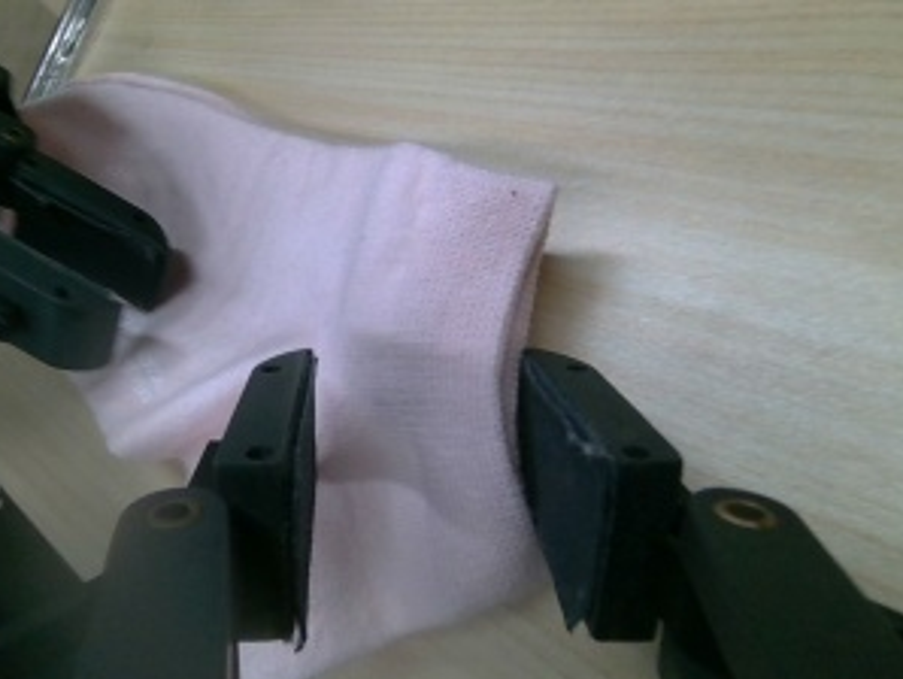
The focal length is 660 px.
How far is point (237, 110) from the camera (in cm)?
17.3
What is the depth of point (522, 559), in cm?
9.1
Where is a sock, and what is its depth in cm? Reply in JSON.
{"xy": [386, 304], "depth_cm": 9.6}
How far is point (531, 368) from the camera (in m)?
0.09
